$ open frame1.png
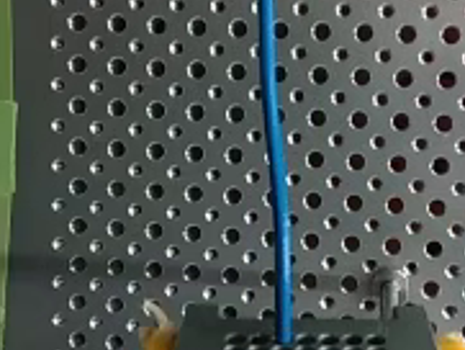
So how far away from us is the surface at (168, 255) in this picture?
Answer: ~394 mm
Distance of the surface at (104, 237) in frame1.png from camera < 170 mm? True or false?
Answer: False
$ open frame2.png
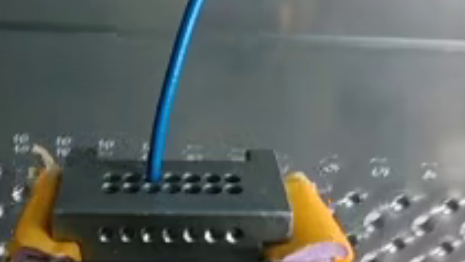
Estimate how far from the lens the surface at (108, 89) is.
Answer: ~286 mm
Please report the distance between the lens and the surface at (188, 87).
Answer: ~284 mm
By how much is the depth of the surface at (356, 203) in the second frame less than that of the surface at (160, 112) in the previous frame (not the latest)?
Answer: 94 mm
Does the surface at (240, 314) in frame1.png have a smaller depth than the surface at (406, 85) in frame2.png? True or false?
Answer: False
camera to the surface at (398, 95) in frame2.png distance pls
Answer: ~282 mm
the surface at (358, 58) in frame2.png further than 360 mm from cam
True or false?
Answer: False
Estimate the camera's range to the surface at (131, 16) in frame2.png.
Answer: ~276 mm
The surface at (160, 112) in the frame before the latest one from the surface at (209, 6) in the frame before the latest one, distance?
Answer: ~56 mm
